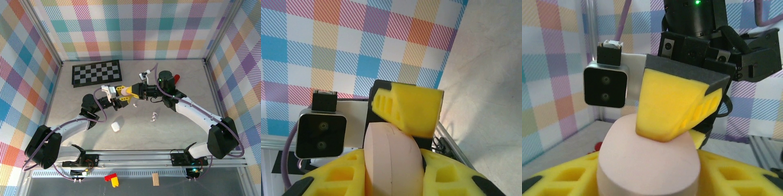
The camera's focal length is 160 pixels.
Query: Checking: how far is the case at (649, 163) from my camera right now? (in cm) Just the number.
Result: 6.2
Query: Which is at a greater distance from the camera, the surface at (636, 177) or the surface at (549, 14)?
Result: surface at (549, 14)
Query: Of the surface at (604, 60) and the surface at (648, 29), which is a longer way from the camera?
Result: surface at (648, 29)
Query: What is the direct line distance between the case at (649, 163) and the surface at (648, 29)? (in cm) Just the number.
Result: 72.5
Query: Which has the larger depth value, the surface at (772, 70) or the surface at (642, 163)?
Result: surface at (772, 70)
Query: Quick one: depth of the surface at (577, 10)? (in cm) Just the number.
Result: 70.1
